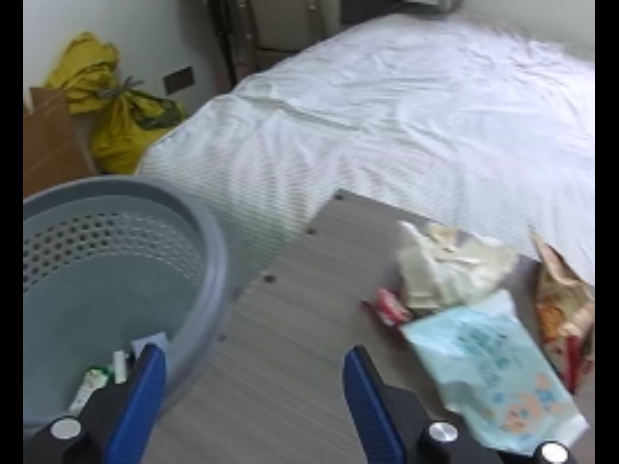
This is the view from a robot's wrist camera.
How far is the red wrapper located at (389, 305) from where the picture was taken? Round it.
24 cm.
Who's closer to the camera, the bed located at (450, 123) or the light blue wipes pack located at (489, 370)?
The light blue wipes pack.
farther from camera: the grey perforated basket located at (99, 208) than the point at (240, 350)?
Yes.
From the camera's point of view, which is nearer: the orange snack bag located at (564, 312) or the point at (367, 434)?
The point at (367, 434).
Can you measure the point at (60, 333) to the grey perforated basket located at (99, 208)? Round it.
16 cm.
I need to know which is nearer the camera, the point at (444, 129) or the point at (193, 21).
The point at (444, 129).
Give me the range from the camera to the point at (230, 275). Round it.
27 cm.
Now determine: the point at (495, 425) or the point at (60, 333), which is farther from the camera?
The point at (60, 333).
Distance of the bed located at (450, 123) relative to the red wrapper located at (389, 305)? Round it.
50 cm.
